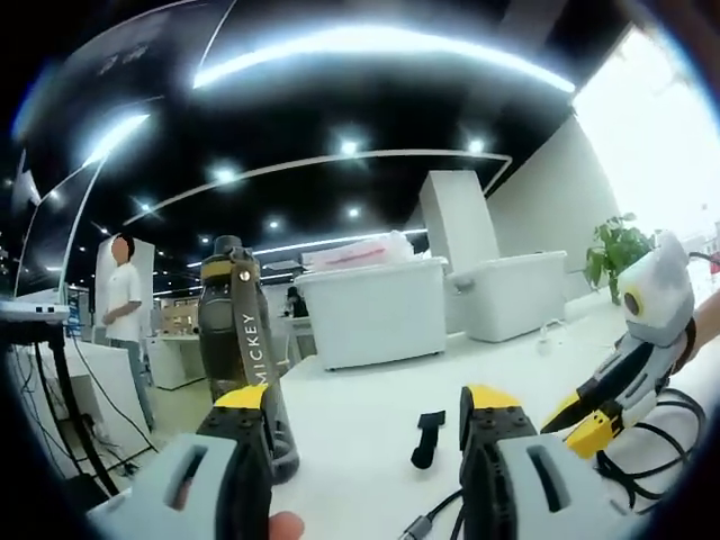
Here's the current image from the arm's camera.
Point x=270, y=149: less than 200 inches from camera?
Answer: yes
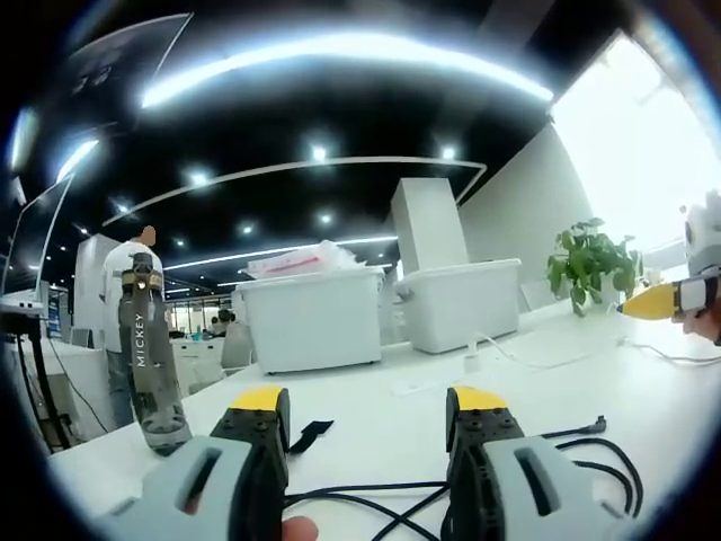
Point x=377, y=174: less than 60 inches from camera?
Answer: no
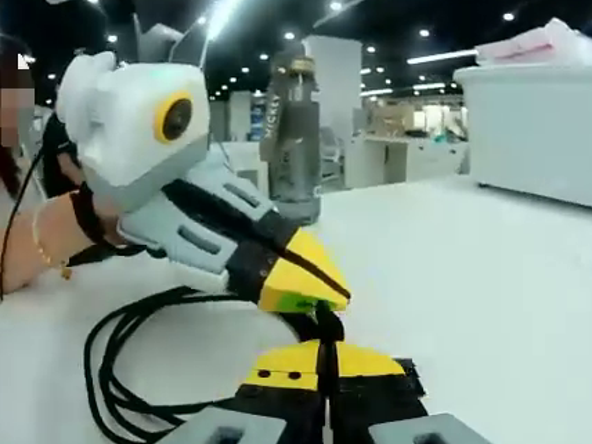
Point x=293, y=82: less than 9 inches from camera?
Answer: no
